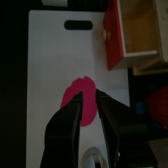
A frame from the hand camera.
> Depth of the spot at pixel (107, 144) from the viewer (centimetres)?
About 10.4 centimetres.
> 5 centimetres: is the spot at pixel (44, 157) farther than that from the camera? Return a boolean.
True
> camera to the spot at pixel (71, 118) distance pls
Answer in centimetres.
About 8.2 centimetres.
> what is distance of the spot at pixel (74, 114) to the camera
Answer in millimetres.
About 87 millimetres.
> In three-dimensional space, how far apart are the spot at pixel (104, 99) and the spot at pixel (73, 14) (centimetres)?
About 28.3 centimetres.
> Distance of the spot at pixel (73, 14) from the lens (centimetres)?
About 32.4 centimetres.
